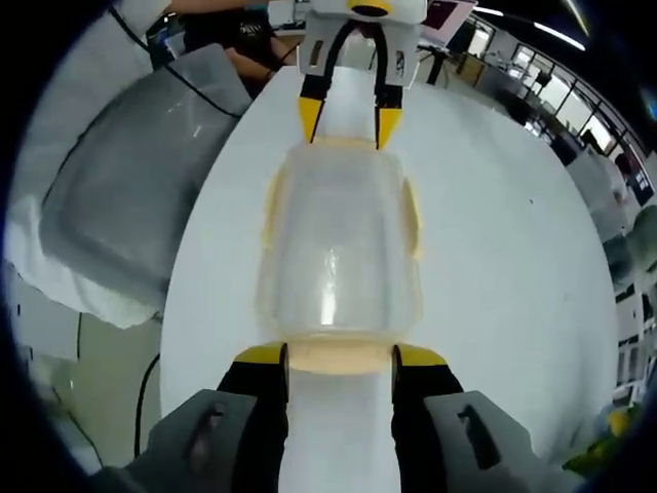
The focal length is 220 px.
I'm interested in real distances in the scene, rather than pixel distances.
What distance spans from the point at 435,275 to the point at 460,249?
0.185 ft

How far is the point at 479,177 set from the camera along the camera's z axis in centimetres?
31.1

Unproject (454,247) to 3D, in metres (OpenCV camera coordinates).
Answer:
(0.144, -0.003, 0.240)

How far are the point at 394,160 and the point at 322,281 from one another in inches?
8.26

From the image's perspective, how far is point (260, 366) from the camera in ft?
0.259

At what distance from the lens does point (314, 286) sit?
0.179 meters

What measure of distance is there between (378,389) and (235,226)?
225 millimetres

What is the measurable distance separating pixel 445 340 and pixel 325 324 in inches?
5.03

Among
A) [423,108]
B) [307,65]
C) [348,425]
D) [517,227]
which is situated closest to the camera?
[307,65]

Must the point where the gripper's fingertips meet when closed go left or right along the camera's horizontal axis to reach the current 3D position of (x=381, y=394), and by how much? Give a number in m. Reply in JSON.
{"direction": "right", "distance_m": 0.030}

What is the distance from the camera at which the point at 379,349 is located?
0.378 ft

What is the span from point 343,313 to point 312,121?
0.551 feet

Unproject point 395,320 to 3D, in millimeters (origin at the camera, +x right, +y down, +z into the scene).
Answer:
(56, 68, 195)

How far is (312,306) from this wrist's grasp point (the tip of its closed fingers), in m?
0.054

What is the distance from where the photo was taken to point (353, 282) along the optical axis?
0.181 metres

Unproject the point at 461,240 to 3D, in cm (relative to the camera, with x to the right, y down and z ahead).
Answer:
(15.9, -1.1, 24.5)

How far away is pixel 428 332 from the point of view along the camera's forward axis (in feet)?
0.636

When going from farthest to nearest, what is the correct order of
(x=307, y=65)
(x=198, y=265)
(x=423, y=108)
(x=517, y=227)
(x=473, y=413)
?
1. (x=423, y=108)
2. (x=517, y=227)
3. (x=198, y=265)
4. (x=307, y=65)
5. (x=473, y=413)

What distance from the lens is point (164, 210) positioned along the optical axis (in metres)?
0.213

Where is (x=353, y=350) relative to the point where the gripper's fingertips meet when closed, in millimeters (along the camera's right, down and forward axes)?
(-2, 3, -12)

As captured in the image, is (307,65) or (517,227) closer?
(307,65)

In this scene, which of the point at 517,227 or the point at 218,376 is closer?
the point at 218,376

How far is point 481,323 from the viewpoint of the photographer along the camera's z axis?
0.657 ft

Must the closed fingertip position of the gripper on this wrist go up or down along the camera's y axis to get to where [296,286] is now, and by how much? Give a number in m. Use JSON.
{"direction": "up", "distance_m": 0.024}

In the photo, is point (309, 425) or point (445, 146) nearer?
point (309, 425)

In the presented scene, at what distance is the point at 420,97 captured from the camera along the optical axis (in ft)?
1.447

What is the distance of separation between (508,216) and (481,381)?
265 mm
